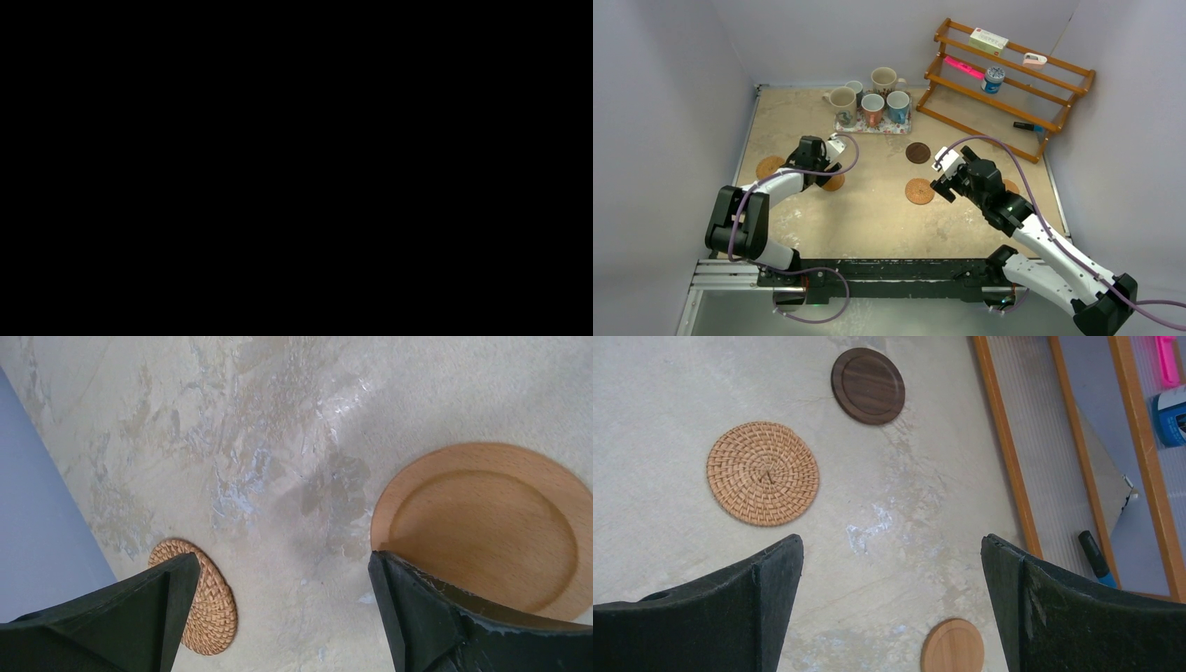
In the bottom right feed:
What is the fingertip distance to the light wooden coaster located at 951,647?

0.27 metres

